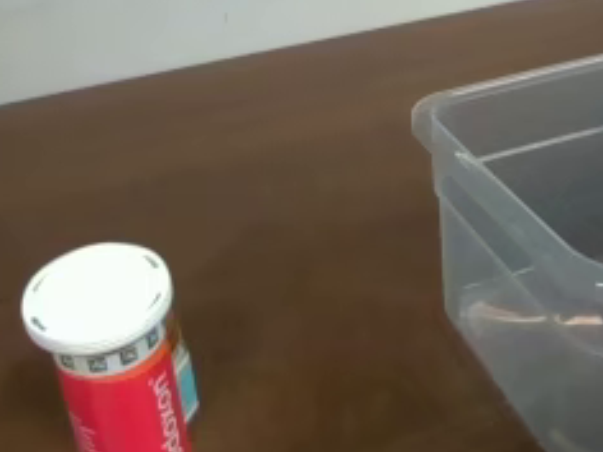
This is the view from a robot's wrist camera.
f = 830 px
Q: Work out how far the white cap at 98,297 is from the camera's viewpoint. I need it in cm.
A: 18.5 cm
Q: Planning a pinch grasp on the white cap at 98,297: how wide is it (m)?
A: 0.033 m
